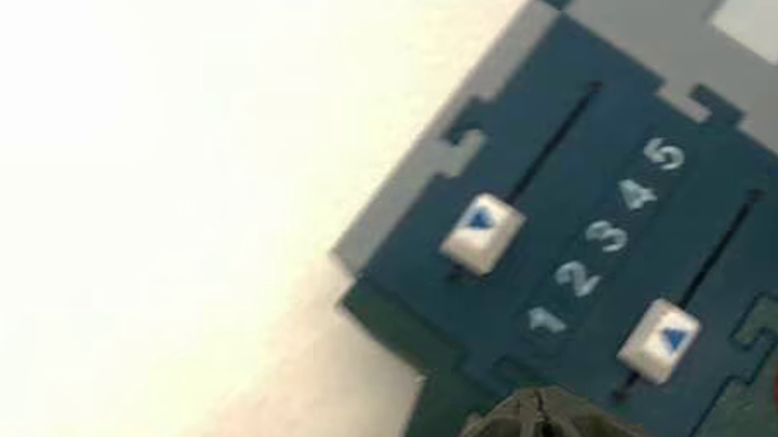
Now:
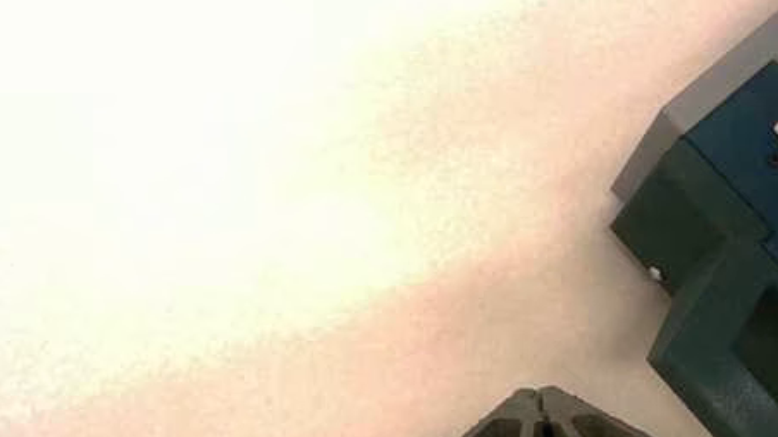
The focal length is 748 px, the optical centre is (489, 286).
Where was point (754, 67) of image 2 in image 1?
[418, 188]
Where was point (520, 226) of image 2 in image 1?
[294, 352]
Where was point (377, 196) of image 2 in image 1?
[145, 357]
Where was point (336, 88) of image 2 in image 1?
[82, 256]
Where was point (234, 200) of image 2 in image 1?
[2, 396]
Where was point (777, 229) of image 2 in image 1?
[469, 350]
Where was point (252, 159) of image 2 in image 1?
[11, 349]
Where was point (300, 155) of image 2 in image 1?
[59, 334]
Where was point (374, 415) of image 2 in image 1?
out of view
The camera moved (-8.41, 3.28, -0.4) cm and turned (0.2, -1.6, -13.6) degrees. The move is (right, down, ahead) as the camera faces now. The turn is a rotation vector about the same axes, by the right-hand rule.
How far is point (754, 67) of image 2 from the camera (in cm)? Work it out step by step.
Match in image 1: (418, 188)
Lens distortion: small
Without the rotation = (418, 188) rotated by (-0.2, 1.6, 13.6) degrees = (464, 179)
Shift in x = 464 - 754 = -290 px
Pixels from centre = 464 - 489 = -25 px
Depth = (focal length * move right - pixels from centre * move ahead) / shift = (748 * (-8.41) - (-25) * (-0.4)) / (-290) = (-6290.68 - 10) / (-290) = -6300.68 / (-290) = 21.7 cm
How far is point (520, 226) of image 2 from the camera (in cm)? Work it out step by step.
Match in image 1: (294, 352)
Lens distortion: small
Without the rotation = (294, 352) rotated by (-0.2, 1.6, 13.6) degrees = (306, 309)
Shift in x = 306 - 520 = -214 px
Pixels from centre = 306 - 489 = -183 px
Depth = (focal length * move right - pixels from centre * move ahead) / shift = (748 * (-8.41) - (-183) * (-0.4)) / (-214) = (-6290.68 - 73.2) / (-214) = -6363.88 / (-214) = 29.7 cm
